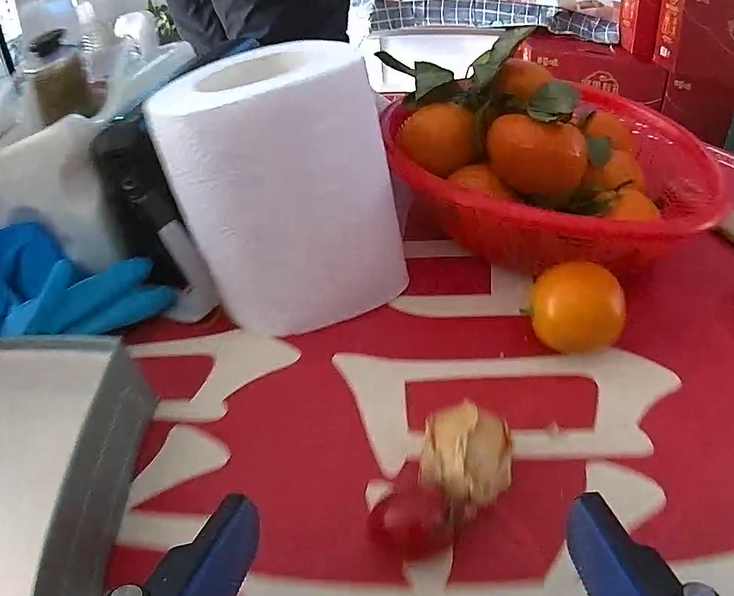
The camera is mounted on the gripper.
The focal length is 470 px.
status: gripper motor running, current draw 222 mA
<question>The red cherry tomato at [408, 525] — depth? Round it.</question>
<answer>about 11cm</answer>
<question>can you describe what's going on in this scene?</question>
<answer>it's a cluttered table with a red cover that has big pale markings on it. there's a white paper roll, a basket of orange fruit with leaves, one loose orange fruit, and a papery tan item next to a small red one near the gripper. blue gloves and some bags sit off to the left, with red boxes in the back.</answer>
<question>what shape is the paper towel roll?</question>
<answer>it's a cylinder with a hole through the middle.</answer>
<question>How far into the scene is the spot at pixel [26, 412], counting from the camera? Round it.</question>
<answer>about 17cm</answer>
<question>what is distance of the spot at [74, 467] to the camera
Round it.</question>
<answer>about 11cm</answer>
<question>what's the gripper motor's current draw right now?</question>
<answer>the gripper motor is drawing 222 mA.</answer>
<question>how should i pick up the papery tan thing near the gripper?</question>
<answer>grip it gently from both sides, since the thin papery outside looks like it could crumple or tear.</answer>
